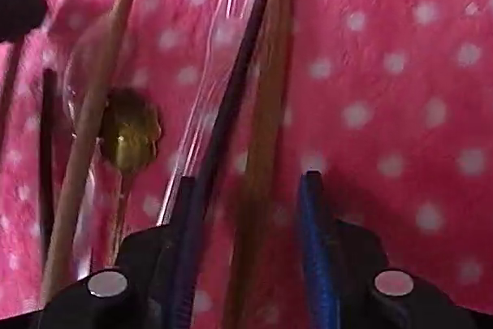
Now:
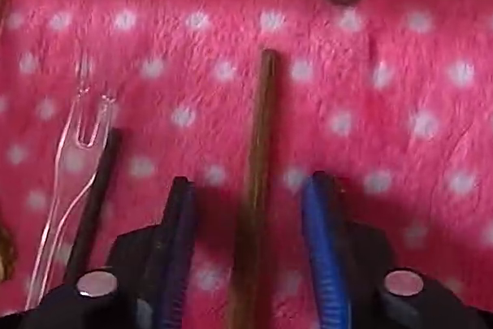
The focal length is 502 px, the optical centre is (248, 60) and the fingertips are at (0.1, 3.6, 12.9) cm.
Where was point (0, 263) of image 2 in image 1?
[146, 144]
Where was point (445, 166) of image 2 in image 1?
out of view
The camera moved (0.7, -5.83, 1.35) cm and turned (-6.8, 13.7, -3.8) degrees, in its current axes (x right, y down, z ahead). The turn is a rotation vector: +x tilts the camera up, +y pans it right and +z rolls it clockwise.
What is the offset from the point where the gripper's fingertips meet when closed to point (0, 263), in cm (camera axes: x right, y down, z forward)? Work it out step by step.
In image 1: (146, 144)
Lens distortion: too large to triangulate
Depth by eye: about 13.2 cm
Right of the camera: about -7.7 cm
Down from the camera: about 6.3 cm
Offset = (right, down, depth) - fingertips = (-7.7, 6.3, 13.2) - (0.1, 3.6, 12.9) = (-7.8, 2.7, 0.3) cm
Between the fingers? no
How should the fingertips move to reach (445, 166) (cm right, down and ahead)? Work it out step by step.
In image 1: out of view, so can't triangulate
Depth by eye: about 11.9 cm
Right of the camera: about 5.0 cm
Down from the camera: about 2.7 cm
Offset = (right, down, depth) - fingertips = (5.0, 2.7, 11.9) - (0.1, 3.6, 12.9) = (4.9, -0.9, -1.0) cm
Between the fingers? maybe
